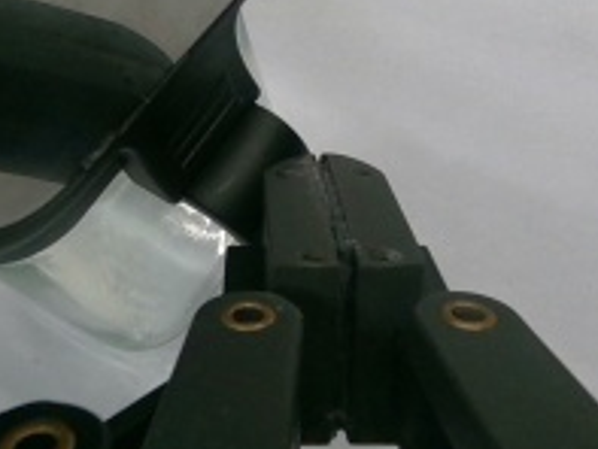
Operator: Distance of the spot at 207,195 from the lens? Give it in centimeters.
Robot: 10 centimeters
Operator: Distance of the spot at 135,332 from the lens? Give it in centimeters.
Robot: 16 centimeters
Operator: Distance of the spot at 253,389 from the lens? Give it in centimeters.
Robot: 6 centimeters
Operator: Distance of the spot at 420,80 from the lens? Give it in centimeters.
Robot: 18 centimeters
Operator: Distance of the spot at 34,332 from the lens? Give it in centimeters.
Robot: 17 centimeters
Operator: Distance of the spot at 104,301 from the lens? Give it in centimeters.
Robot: 17 centimeters
